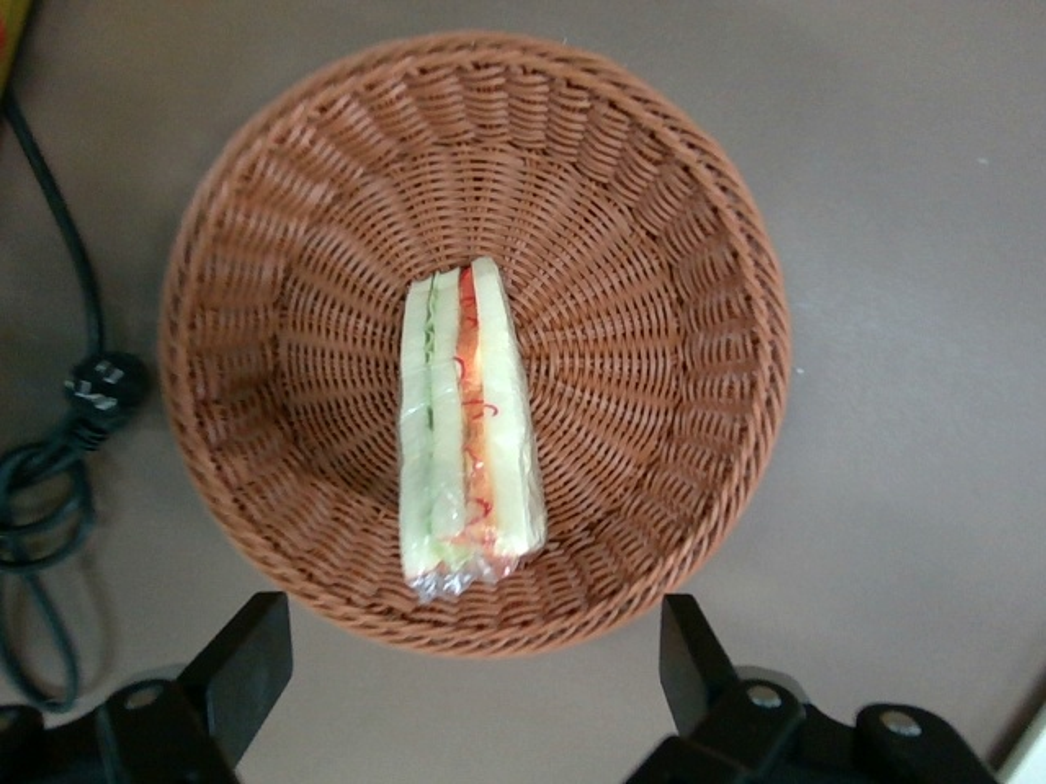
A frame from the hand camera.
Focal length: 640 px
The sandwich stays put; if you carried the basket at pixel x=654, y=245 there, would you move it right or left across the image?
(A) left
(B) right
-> A
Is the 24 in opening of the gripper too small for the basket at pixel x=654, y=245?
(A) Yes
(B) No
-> B
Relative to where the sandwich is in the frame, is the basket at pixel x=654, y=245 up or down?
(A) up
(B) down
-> A
